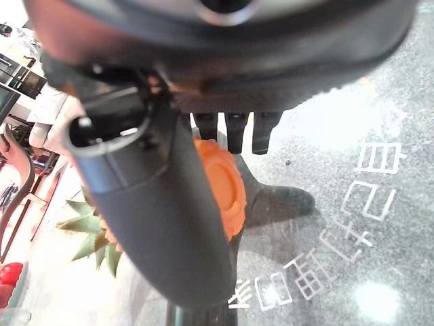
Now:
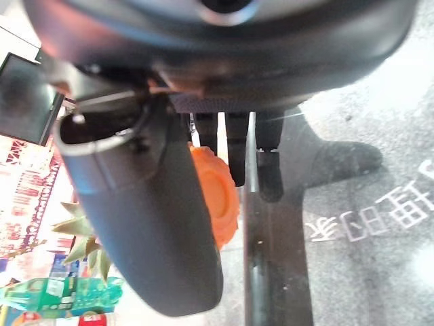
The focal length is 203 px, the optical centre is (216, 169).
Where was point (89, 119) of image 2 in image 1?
on the gripper
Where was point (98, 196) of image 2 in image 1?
moved
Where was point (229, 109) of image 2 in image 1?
on the gripper
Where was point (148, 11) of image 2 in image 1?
on the gripper
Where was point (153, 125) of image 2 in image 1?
on the gripper
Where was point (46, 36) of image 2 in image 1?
on the gripper
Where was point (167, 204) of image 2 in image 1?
on the gripper
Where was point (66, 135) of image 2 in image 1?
on the gripper
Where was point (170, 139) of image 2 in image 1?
on the gripper
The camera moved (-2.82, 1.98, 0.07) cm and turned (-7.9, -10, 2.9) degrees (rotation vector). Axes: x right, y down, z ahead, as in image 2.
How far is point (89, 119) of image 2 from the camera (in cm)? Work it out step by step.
Same point in image 1: it moves with the camera, so can't triangulate
Estimated depth ≈ 4.9 cm
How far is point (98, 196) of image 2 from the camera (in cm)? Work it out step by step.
Same point in image 1: it moved, so can't triangulate
Estimated depth ≈ 4.8 cm
